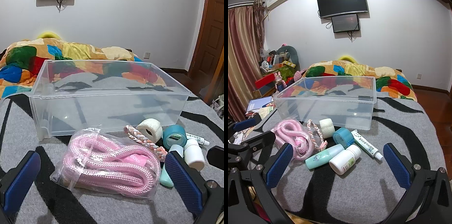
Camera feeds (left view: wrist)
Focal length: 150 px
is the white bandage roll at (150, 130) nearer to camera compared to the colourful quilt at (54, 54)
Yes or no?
Yes.
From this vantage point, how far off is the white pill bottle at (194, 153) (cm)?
The depth is 18.0 centimetres.
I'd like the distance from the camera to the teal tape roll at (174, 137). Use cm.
The depth is 20.7 centimetres.
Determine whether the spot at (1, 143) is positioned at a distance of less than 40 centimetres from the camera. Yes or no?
Yes.
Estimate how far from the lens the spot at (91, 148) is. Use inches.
Roughly 6.5 inches.
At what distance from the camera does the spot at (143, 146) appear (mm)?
I'd say 185 millimetres.
